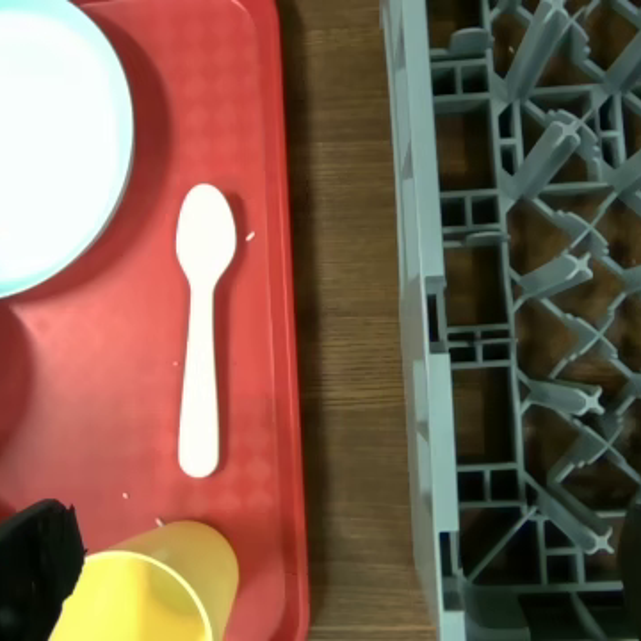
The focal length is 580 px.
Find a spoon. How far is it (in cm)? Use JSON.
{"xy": [205, 225], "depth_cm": 31.9}
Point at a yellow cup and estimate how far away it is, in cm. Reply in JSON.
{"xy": [155, 593], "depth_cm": 31.0}
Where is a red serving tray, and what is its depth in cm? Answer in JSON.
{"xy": [63, 437], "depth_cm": 32.9}
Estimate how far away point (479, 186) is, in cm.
31.5
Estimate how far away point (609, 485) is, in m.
0.296
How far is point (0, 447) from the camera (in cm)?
33.2
